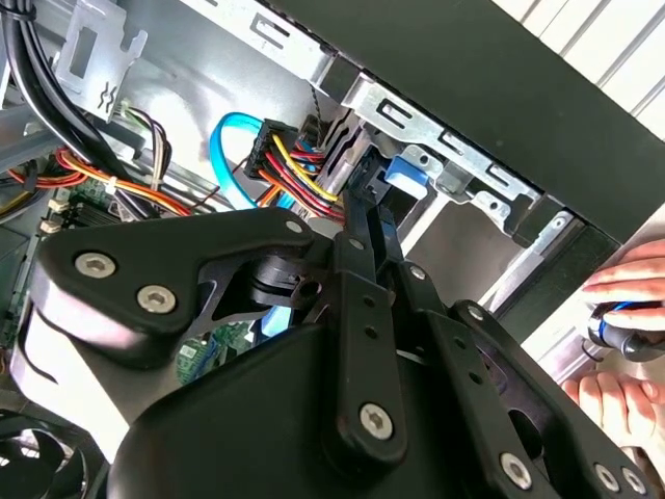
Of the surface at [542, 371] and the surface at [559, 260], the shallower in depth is the surface at [542, 371].
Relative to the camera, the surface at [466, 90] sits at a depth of 5.1in.
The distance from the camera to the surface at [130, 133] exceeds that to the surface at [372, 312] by 7.9in.
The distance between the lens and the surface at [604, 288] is 14.2in.
